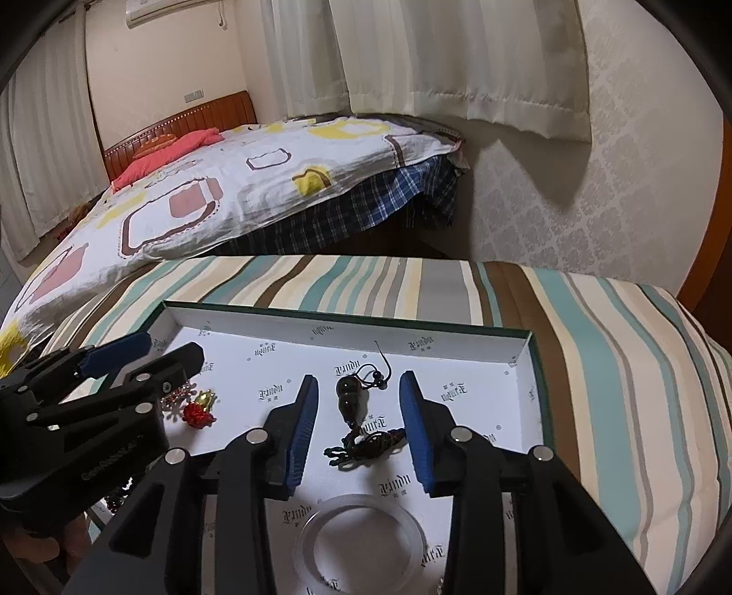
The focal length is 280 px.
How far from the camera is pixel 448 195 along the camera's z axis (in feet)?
2.609

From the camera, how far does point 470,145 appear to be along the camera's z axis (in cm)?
65.7

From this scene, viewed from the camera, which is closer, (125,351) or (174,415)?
(125,351)

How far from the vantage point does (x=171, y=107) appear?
148.9cm

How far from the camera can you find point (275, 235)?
587 millimetres

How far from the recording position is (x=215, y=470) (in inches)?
2.38

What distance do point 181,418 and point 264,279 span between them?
18.7 centimetres

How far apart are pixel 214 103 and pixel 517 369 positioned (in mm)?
2735

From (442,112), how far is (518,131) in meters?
0.206

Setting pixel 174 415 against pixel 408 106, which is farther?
pixel 408 106

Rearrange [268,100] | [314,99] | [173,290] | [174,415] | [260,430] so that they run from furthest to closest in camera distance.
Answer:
[268,100] > [314,99] > [173,290] > [174,415] > [260,430]

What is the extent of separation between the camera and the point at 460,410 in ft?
0.549

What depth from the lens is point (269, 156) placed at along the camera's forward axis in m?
0.625

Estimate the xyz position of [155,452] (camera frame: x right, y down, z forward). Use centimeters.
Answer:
(-7.5, 5.2, 7.5)

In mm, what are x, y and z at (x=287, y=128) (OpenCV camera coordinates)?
(-312, -844, 1044)

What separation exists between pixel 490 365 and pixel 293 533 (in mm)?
174

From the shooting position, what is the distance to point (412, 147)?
0.631m

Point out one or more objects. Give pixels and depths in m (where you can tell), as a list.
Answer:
- shallow white-lined box (522, 362): 0.171 m
- cord (350, 405)
- clear bangle (362, 540)
